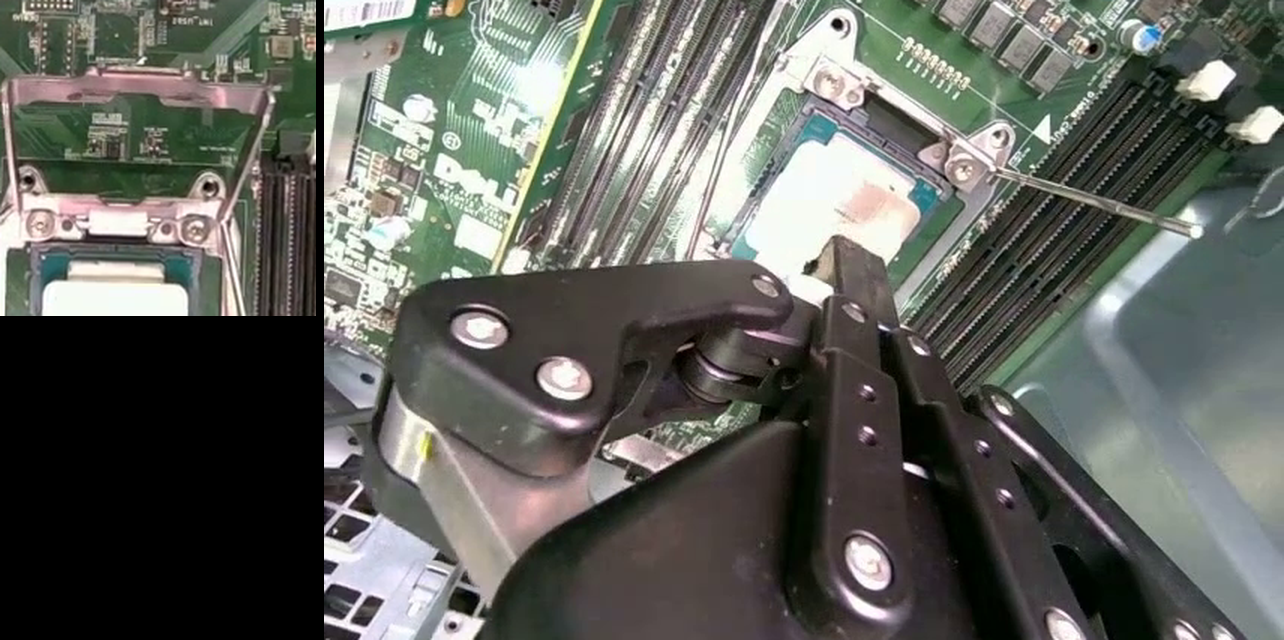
(1) From where this photo was taken, how far away is the motherboard at x=99, y=20?
Solution: 19.7 centimetres.
(2) distance from camera to the metal load plate at x=133, y=88?
Solution: 19.8 centimetres.
(3) what is distance of the surface at x=54, y=250 to the camera
Solution: 19.2 centimetres.
(4) How far off is the surface at x=302, y=136 from whoever took this picture?
Solution: 19.5 centimetres.
(5) Find the depth of the surface at x=231, y=185.
Solution: 20.3 centimetres.
